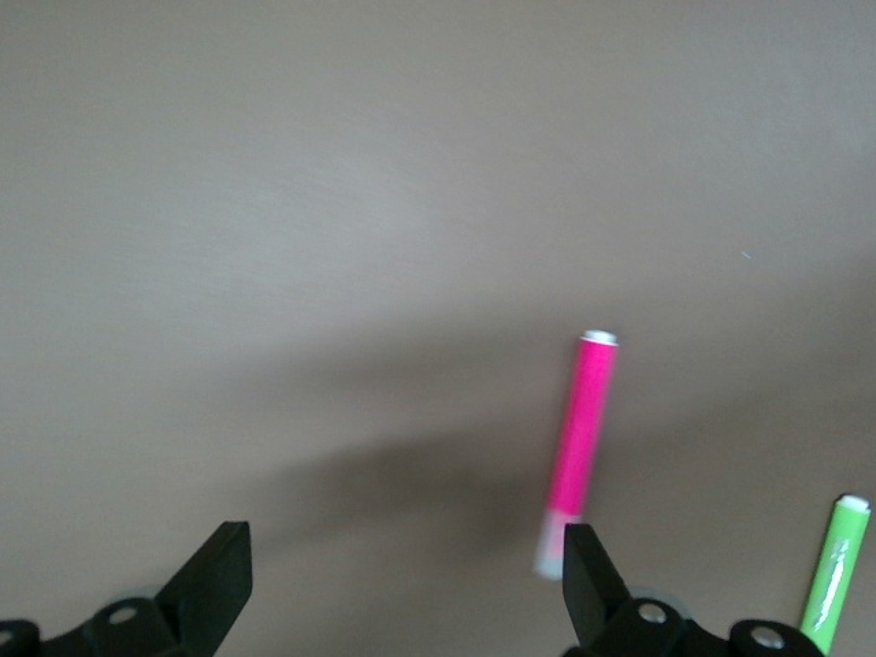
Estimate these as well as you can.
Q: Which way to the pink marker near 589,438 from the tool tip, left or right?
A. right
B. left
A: A
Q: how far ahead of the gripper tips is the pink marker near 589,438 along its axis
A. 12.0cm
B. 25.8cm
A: A
